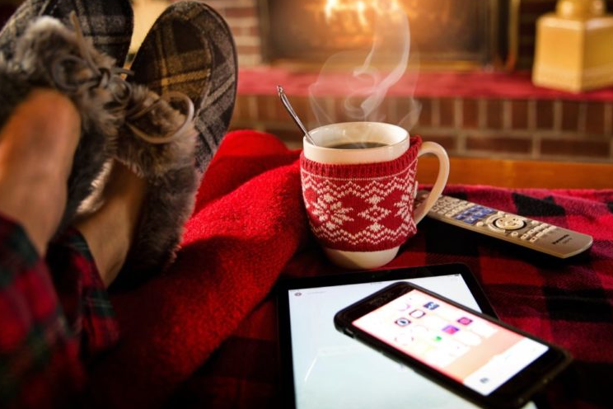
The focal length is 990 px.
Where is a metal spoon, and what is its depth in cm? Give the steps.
Position in the image: (293, 114)
Opposite edges: (277, 86), (312, 144)
Size in pixels = √((312 − 277)² + (144 − 86)²) = 68 px
Actual size ≈ 6.6 cm
Distance from the camera = focal length × actual size ÷ size in pixels = 990 × 6.6 ÷ 68 = 96.1 cm
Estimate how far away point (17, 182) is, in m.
0.774
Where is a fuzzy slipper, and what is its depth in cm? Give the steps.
Position in the image: (164, 177)
Opposite edges: (154, 273), (161, 98)
Size in pixels = √((161 − 154)² + (273 − 98)²) = 175 px
Actual size ≈ 16.8 cm
Distance from the camera = focal length × actual size ÷ size in pixels = 990 × 16.8 ÷ 175 = 95.0 cm
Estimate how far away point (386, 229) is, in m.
0.942
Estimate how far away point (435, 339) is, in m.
0.814
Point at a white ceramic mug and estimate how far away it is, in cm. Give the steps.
Position in the image: (365, 190)
Opposite edges: (348, 267), (380, 122)
Size in pixels = √((380 − 348)² + (267 − 122)²) = 148 px
Actual size ≈ 14.2 cm
Distance from the camera = focal length × actual size ÷ size in pixels = 990 × 14.2 ÷ 148 = 95.0 cm
